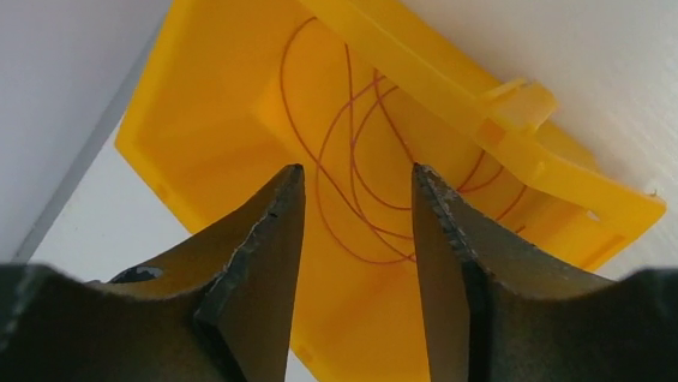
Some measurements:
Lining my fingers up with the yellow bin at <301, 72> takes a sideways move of 0.030 m to the left.
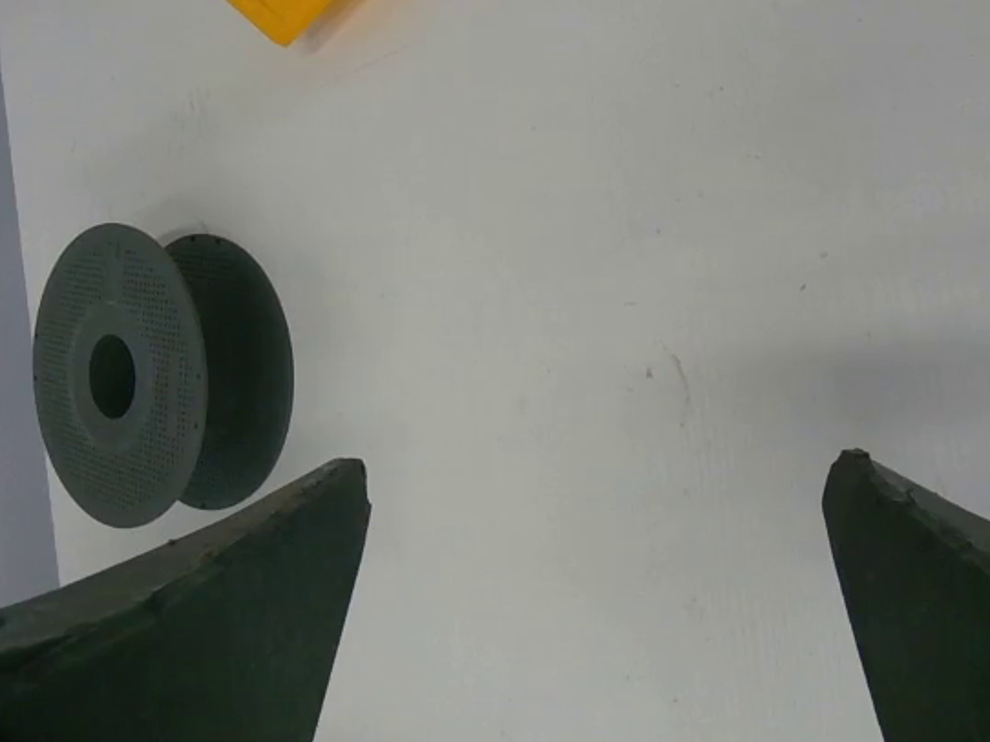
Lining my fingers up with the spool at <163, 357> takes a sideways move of 0.265 m to the left.
